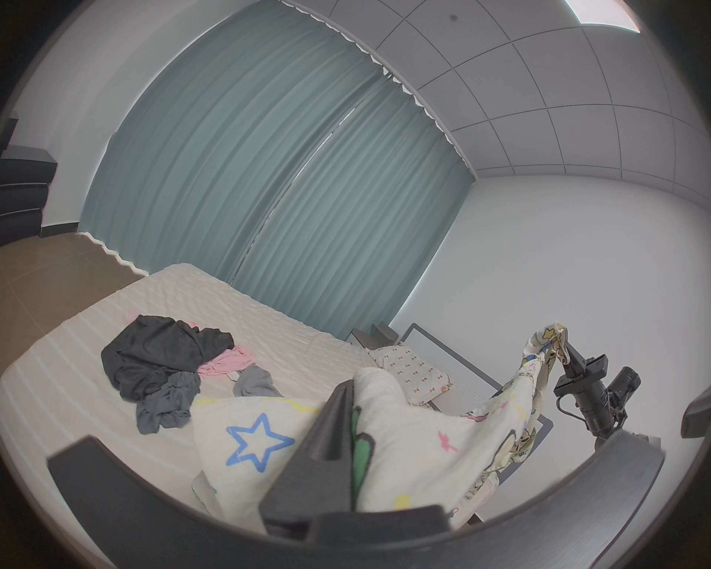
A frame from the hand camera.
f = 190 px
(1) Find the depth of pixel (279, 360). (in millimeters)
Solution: 828 millimeters
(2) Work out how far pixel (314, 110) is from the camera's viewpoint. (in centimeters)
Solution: 123.8 centimeters
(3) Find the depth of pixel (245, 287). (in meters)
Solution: 1.476 meters
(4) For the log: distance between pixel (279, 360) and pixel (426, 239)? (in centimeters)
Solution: 189.2 centimeters
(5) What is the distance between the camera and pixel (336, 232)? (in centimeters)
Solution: 166.1 centimeters
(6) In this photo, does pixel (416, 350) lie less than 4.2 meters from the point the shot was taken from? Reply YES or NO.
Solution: YES
